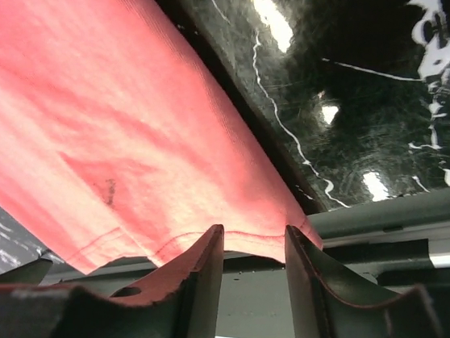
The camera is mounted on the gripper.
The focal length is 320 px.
**how much further does the gripper need to advance to be level with the cloth located at x=127, y=152**
about 0.040 m

**Which direction, left or right, aligns the end effector with the cloth located at x=127, y=152?**
left

